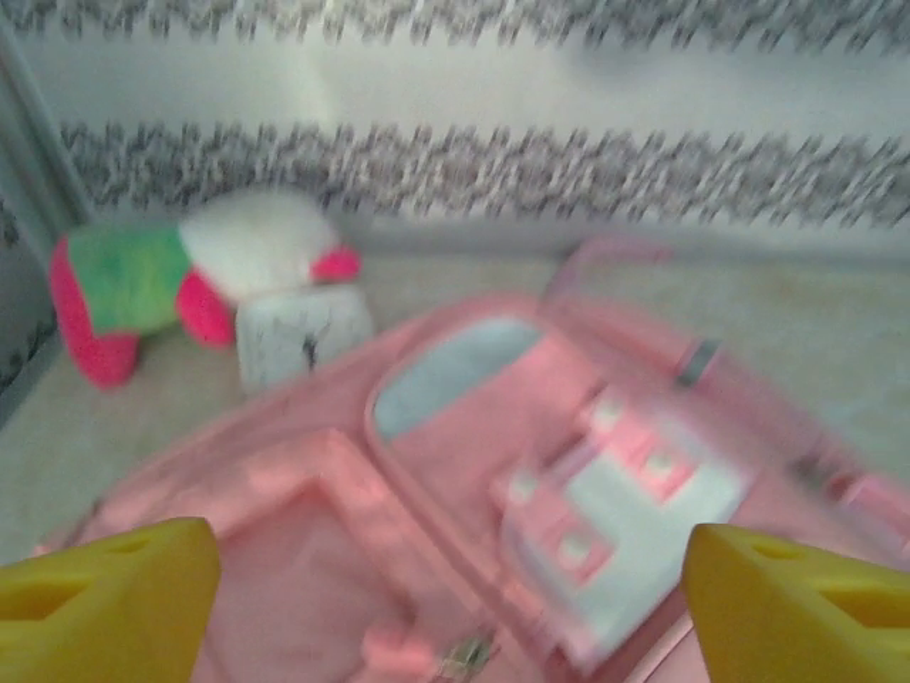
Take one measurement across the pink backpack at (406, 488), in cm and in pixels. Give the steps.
Physical size ≈ 34.3 cm
Opposite edges: (115, 488), (893, 488)
Apparent size = 893 − 115 = 778 px
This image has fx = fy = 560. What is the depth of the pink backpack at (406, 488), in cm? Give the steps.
Distance from the camera = focal length × physical size / apparent size = 560 × 34.3 / 778 = 24.7 cm
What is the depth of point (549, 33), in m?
0.380
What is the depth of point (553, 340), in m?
0.302
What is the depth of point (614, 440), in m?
0.265
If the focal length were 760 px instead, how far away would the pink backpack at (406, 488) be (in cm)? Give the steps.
Distance from the camera = focal length × physical size / apparent size = 760 × 34.3 / 778 = 33.5 cm
